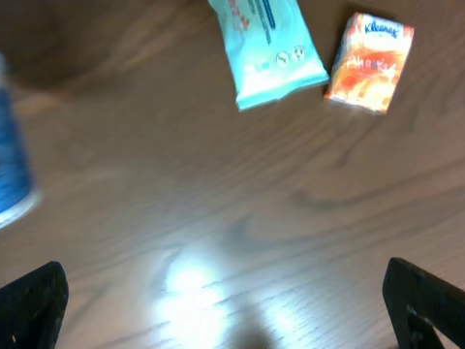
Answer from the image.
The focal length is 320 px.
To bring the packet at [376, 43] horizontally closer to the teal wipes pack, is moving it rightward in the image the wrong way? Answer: Yes
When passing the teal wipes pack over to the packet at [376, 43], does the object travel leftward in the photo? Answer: No
